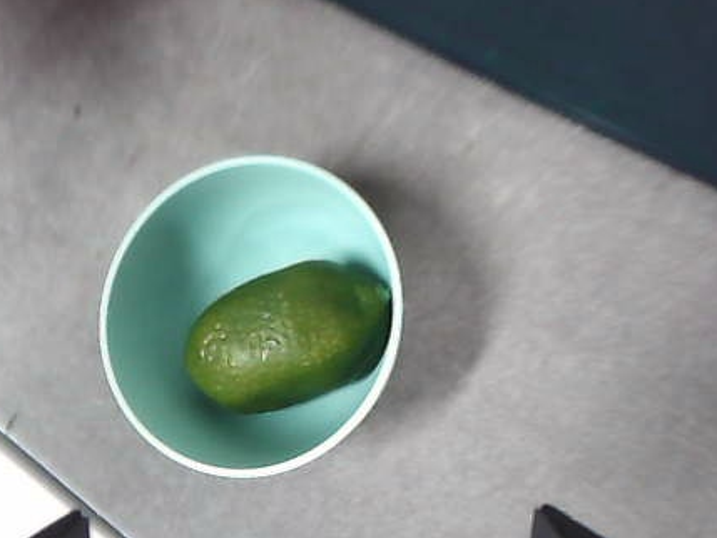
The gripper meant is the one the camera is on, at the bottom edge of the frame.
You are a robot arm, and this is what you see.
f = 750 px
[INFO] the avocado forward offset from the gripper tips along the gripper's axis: 15 centimetres.
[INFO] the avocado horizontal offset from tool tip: 1 centimetre left.
